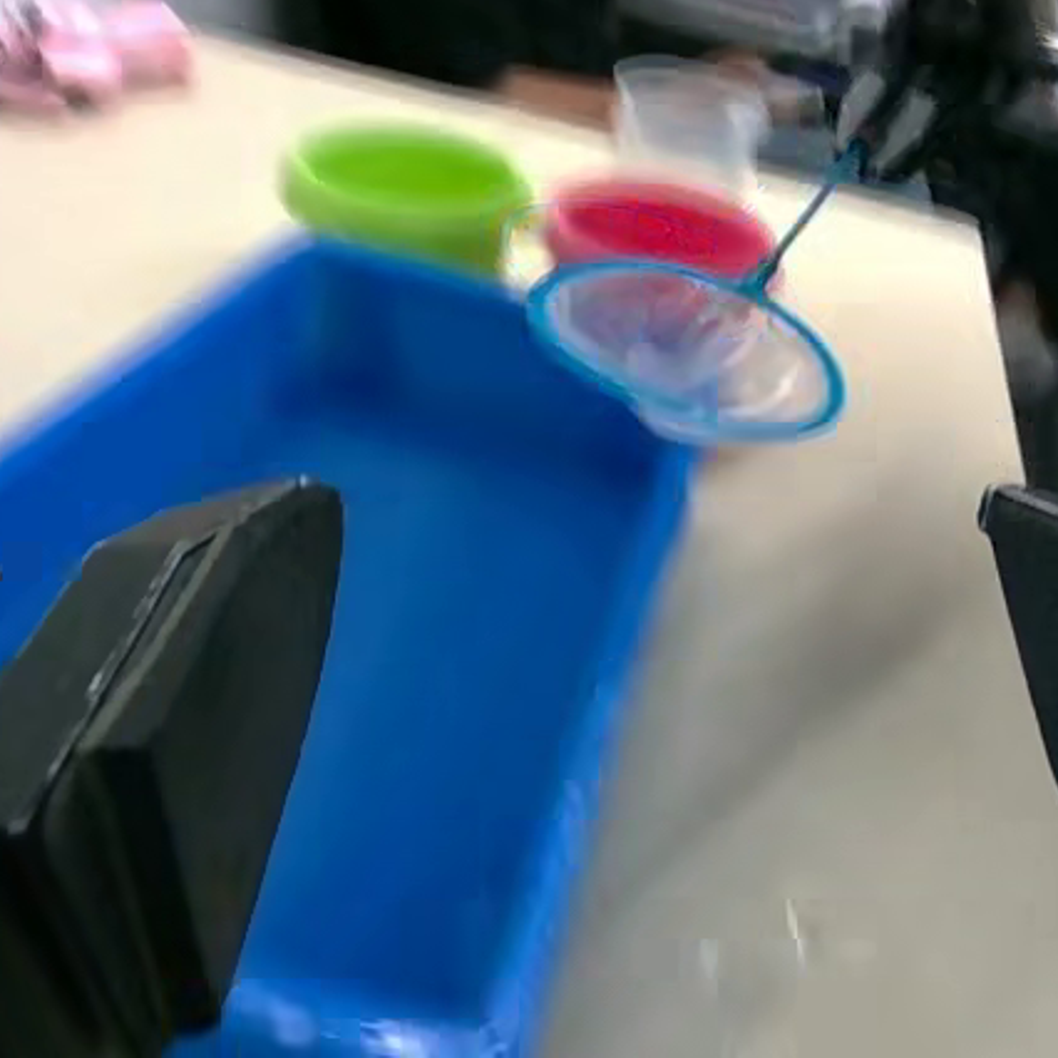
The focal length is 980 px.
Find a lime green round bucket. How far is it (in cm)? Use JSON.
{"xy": [398, 212], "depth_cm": 44.4}
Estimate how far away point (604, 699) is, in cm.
25.5
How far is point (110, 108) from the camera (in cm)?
73.7
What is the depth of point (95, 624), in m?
0.064
